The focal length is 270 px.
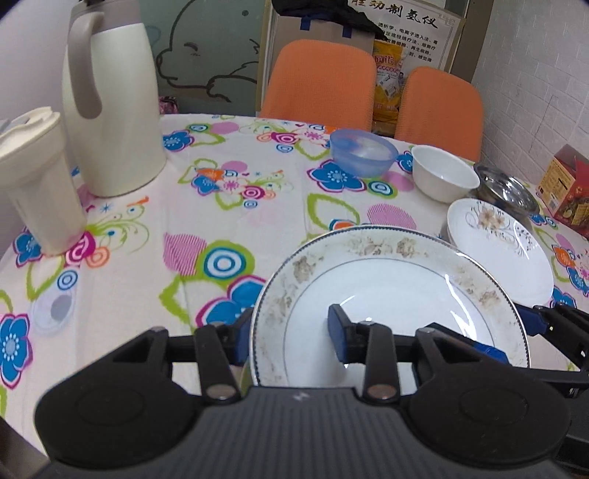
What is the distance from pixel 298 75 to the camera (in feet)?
2.527

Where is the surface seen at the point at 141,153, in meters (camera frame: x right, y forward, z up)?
(-0.198, 0.277, 0.110)

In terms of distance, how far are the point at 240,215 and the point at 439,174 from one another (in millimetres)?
317

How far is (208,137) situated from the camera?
16.03 inches

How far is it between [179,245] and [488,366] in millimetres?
256

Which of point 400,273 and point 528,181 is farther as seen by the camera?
point 528,181

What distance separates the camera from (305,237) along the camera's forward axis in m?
0.275

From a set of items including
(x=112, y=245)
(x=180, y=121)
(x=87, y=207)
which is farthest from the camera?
(x=180, y=121)

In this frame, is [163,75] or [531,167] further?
[163,75]

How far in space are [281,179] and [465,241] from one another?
0.249m

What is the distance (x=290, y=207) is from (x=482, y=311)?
0.222 meters

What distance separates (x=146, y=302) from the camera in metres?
0.198

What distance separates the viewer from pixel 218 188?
0.311m

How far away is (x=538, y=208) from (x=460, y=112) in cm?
66.2

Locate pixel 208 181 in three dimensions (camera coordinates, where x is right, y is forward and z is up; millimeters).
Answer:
(-118, 319, 79)

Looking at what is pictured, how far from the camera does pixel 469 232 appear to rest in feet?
1.042

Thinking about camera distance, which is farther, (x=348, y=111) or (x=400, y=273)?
(x=348, y=111)

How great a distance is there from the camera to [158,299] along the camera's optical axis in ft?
0.664

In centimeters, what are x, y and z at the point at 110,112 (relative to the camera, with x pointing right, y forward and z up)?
(-20.4, 21.0, 13.9)

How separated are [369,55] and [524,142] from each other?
65.7 cm

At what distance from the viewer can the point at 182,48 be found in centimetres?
107.7

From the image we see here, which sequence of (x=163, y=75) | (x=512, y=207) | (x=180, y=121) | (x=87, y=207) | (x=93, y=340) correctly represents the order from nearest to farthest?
(x=93, y=340)
(x=87, y=207)
(x=512, y=207)
(x=180, y=121)
(x=163, y=75)

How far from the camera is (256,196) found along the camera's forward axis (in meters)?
0.312
